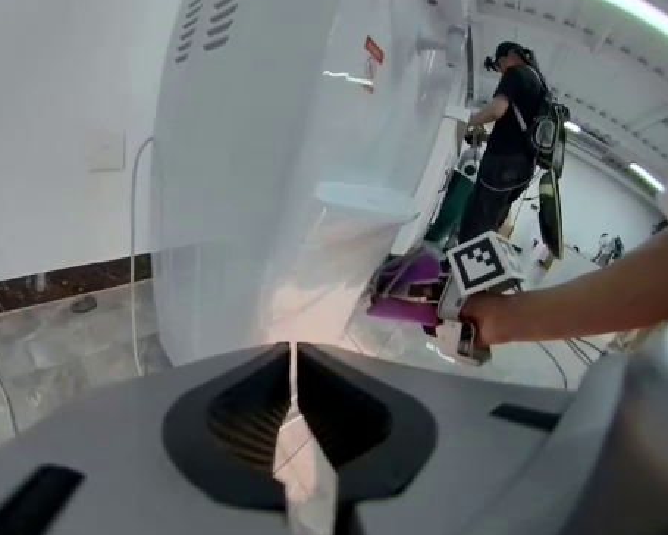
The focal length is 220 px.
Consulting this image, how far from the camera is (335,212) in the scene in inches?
5.84

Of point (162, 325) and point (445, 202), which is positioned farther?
point (445, 202)

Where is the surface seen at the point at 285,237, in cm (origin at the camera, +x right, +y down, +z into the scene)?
(-2.9, -1.8, 12.9)

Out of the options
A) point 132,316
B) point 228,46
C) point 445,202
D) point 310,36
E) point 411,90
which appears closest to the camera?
point 310,36

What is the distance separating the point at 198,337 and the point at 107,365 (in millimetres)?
338

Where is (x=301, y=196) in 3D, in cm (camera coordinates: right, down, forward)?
(-1.8, -4.0, 11.9)

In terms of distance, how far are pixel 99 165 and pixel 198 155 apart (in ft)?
1.393

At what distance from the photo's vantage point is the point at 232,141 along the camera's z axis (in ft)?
0.409

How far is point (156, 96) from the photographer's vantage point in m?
0.300

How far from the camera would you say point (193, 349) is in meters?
0.267

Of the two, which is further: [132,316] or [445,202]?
[445,202]

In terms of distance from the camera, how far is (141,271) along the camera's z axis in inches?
19.97

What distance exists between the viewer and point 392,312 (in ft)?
1.180

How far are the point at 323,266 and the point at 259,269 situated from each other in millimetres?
60

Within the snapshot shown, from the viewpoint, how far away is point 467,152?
126.75 inches

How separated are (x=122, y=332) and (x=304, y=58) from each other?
632 millimetres

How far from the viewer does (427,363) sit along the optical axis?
722 mm

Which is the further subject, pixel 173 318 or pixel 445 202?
pixel 445 202

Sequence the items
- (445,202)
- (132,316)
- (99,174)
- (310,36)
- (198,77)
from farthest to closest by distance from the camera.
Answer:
1. (445,202)
2. (132,316)
3. (99,174)
4. (198,77)
5. (310,36)

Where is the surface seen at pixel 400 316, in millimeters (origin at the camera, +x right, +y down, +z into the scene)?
(105, 79, 354)

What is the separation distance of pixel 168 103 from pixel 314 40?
0.209 m

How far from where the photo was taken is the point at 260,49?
0.304ft

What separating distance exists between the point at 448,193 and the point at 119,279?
211.6cm
